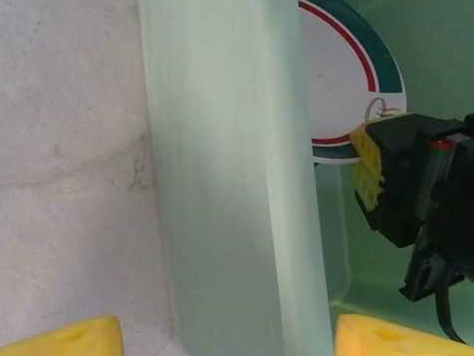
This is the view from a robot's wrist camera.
Which way to the top plate at (355, 84) from the tool tip, left or right?
A. left B. right
B
How far ahead, along the approach direction, is the top plate at (355, 84) from the gripper fingers?
A. 0.054 metres B. 0.227 metres C. 0.111 metres D. 0.465 metres
B
Question for the scene: gripper goes 0.05 metres ahead in its facing direction — is the bin at (249, 215) still beyond it?
A. Yes B. No
A
